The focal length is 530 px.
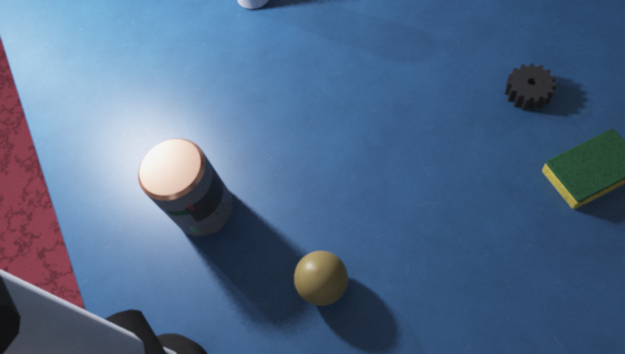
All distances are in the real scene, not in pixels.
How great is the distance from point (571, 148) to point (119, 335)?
0.495 metres

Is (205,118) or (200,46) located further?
(200,46)

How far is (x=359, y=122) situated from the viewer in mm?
669

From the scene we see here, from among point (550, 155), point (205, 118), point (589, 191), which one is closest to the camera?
point (589, 191)

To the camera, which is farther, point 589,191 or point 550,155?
point 550,155

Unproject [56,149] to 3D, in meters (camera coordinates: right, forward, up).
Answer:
(-0.352, 0.724, 0.038)

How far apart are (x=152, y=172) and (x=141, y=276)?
14.3 centimetres

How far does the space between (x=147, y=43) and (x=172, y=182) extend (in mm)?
339

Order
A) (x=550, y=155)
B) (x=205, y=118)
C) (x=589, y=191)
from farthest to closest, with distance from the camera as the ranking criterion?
(x=205, y=118), (x=550, y=155), (x=589, y=191)

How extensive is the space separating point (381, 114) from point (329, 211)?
14.6cm

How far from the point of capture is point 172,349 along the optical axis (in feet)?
1.761

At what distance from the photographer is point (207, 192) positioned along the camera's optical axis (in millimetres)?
563

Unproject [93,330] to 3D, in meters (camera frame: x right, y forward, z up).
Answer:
(-0.152, 0.367, -0.106)

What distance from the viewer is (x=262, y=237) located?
61.7 centimetres

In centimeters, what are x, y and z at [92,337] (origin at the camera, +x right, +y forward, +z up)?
(-15.2, 36.3, -11.0)

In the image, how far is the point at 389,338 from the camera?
544mm

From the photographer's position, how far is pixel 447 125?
2.126 ft

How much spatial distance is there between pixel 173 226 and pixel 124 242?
6.2 cm

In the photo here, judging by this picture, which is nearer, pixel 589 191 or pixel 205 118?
pixel 589 191

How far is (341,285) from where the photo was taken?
53.5cm

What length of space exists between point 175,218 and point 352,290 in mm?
209

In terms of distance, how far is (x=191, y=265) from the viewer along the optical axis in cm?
61.4

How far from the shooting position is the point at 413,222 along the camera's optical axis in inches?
23.52
